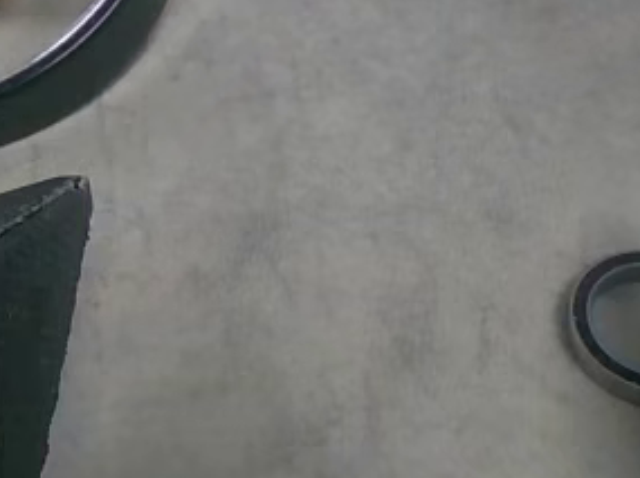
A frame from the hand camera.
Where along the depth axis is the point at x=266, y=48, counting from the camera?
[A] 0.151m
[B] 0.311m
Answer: [A] 0.151m
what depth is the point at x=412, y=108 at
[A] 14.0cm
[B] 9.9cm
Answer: [A] 14.0cm
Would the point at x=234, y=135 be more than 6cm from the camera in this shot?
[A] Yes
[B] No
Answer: [A] Yes
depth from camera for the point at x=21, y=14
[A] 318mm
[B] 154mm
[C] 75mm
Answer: [B] 154mm
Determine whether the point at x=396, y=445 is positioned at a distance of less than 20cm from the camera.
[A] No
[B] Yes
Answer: [B] Yes
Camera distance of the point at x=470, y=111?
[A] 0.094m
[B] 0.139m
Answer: [B] 0.139m
